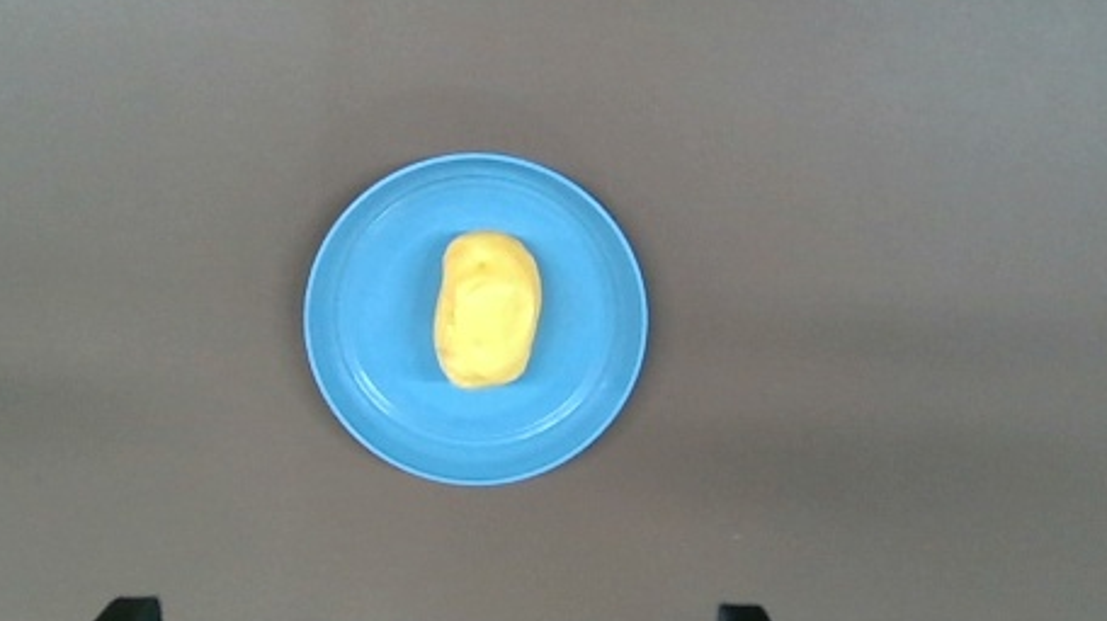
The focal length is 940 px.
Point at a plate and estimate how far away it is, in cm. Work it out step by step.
Position in the image: (372, 289)
Edge pixels: (304, 318), (646, 318)
Size in the image = 646 - 304 = 342 px
Real size ≈ 19.9 cm
Depth = focal length × real size / size in the image = 940 × 19.9 / 342 = 54.7 cm
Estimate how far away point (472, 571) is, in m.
0.595
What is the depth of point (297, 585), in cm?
59.6
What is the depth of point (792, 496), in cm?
58.6
